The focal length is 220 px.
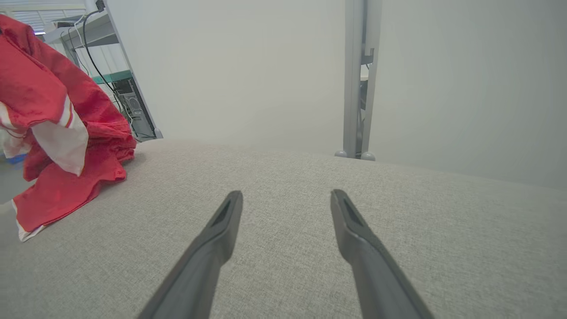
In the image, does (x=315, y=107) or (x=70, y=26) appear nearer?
(x=315, y=107)

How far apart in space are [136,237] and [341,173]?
10.15 inches

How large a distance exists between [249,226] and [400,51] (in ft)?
1.573

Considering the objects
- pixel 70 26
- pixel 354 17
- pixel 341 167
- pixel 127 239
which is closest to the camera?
pixel 127 239

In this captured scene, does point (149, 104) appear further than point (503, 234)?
Yes

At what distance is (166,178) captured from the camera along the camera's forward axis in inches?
13.27

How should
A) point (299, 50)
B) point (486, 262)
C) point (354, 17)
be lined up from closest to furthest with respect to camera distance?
point (486, 262) < point (354, 17) < point (299, 50)

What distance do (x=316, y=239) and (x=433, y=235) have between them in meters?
0.104

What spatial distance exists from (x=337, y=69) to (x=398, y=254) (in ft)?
1.545

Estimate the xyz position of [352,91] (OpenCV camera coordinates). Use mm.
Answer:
(178, -171, 548)

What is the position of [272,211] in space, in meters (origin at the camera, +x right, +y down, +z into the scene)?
(-0.011, 0.057, 0.239)

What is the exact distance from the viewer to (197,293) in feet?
0.192

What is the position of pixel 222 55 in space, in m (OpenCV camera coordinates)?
(-0.188, -0.328, 0.683)

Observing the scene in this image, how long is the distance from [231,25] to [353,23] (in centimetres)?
34.1

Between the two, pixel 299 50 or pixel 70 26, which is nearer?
pixel 299 50

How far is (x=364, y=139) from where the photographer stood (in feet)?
1.956

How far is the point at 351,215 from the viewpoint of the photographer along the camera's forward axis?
0.300 feet

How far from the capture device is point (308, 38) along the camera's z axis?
0.534 meters

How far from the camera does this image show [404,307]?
55mm

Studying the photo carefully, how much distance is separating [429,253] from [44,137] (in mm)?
455

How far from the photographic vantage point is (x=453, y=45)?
0.410 meters

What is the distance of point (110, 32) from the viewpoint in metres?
0.917

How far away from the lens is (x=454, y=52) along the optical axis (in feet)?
1.357
